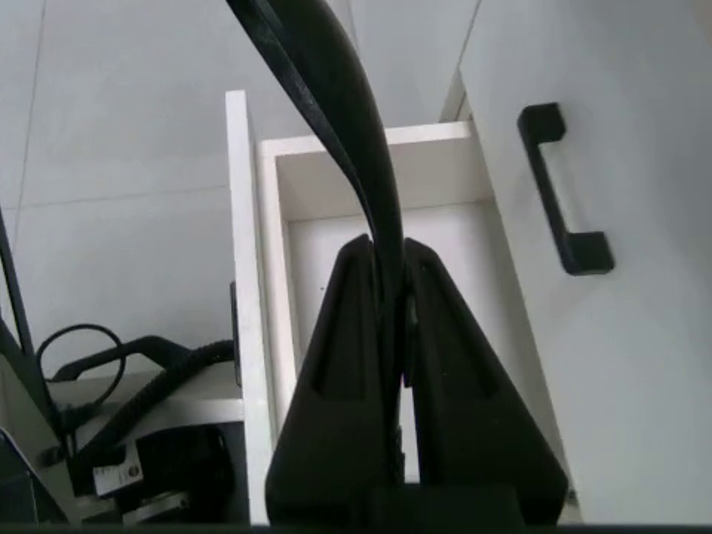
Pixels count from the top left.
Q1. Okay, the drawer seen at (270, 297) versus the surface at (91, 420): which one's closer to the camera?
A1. drawer seen at (270, 297)

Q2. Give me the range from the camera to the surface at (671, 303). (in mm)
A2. 209

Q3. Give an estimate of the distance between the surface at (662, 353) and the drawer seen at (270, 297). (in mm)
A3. 274

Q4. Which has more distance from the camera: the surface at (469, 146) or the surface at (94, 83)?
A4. surface at (94, 83)

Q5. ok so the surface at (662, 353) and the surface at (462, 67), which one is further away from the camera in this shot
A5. surface at (462, 67)

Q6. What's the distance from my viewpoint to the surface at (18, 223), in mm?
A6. 1042

